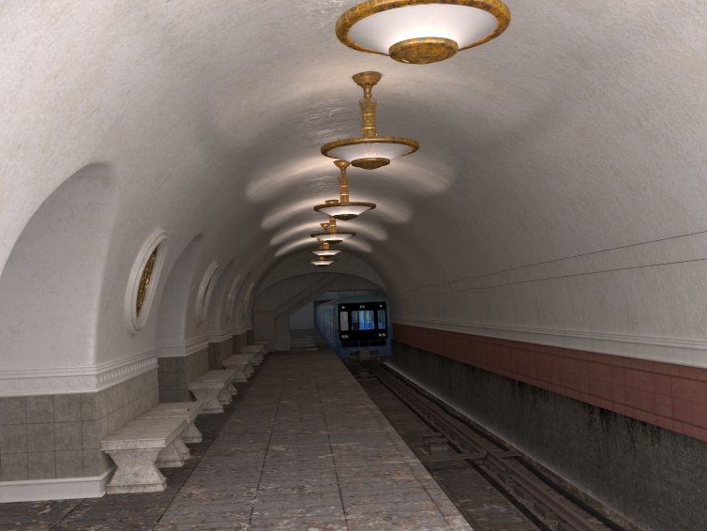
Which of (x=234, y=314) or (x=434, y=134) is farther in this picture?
(x=234, y=314)

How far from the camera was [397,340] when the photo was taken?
3198 cm

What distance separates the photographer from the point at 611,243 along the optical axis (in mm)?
9154

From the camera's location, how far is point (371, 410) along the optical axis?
13.2 m

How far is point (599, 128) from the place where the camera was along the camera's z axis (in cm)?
769

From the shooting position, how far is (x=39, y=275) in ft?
25.0

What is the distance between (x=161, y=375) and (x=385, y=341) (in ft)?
63.5

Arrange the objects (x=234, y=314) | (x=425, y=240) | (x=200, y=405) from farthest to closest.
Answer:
(x=234, y=314)
(x=425, y=240)
(x=200, y=405)

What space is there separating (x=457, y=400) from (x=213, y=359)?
603 centimetres

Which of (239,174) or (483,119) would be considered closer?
(483,119)

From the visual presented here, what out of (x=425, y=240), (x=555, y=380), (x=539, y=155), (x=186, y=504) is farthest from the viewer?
(x=425, y=240)

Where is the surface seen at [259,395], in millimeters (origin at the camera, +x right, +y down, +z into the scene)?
(-1868, 2575, 16397)

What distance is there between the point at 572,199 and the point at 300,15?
4.42 metres

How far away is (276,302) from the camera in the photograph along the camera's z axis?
33.2 metres

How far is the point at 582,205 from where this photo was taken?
370 inches

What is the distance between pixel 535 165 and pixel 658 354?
8.56 ft

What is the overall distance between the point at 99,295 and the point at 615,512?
6.52 m

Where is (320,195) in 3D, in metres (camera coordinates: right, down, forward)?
(-0.69, -1.43, 17.18)

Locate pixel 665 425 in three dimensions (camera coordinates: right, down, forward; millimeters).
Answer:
(3169, 1626, 8410)

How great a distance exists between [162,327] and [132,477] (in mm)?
6064

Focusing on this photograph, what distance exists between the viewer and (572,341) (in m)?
11.2

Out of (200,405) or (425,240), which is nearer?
(200,405)

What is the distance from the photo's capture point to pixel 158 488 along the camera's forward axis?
7801mm
